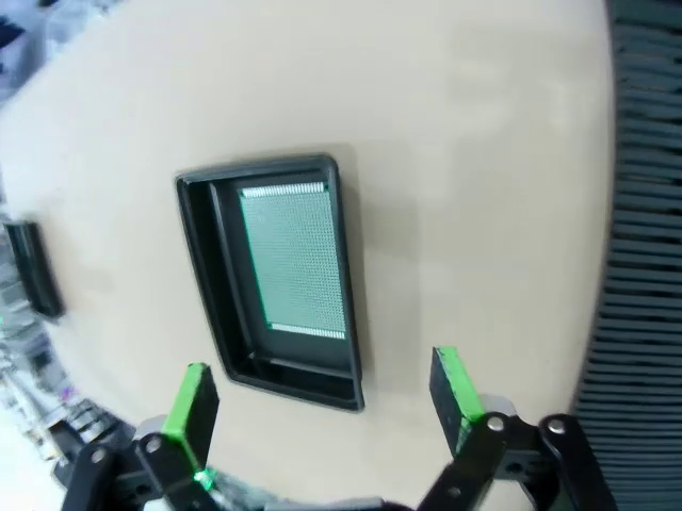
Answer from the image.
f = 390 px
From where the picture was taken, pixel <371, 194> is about 24.4 cm away.
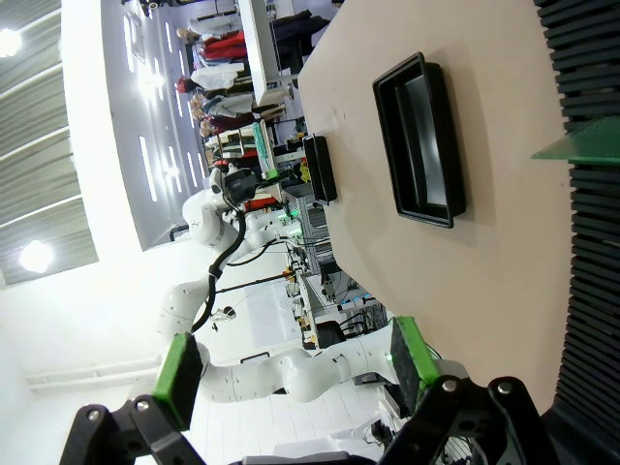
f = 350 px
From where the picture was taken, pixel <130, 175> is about 388.4 cm away.
